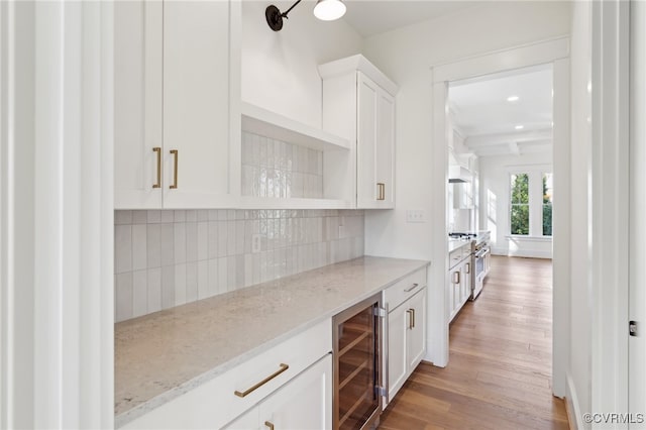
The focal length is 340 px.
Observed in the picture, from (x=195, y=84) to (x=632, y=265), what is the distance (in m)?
1.61

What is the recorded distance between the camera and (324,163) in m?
2.45

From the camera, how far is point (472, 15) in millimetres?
2543

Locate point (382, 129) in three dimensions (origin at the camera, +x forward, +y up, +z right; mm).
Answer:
(2609, 664, 460)

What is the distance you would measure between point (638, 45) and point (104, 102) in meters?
1.46

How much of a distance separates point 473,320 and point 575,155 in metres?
2.37

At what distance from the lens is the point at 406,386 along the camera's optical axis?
7.82 feet

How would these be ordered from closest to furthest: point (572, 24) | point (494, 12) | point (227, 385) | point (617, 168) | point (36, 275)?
point (36, 275) < point (227, 385) < point (617, 168) < point (572, 24) < point (494, 12)

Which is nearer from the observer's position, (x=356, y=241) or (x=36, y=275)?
(x=36, y=275)

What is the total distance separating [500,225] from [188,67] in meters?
9.16

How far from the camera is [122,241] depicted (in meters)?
1.28

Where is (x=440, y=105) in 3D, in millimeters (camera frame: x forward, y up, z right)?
(2637, 861, 925)

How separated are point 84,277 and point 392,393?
204 centimetres

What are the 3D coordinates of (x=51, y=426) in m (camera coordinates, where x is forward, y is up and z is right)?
(0.41, -0.26, -0.33)

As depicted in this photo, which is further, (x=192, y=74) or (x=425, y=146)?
(x=425, y=146)

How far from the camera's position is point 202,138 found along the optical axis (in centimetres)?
123

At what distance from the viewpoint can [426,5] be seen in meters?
2.52

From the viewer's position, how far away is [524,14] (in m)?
2.36

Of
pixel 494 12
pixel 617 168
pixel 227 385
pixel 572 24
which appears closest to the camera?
pixel 227 385

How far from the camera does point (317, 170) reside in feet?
7.88

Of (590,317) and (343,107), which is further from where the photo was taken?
(343,107)

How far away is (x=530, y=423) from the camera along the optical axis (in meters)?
1.97

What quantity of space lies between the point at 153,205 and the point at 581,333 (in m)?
2.03
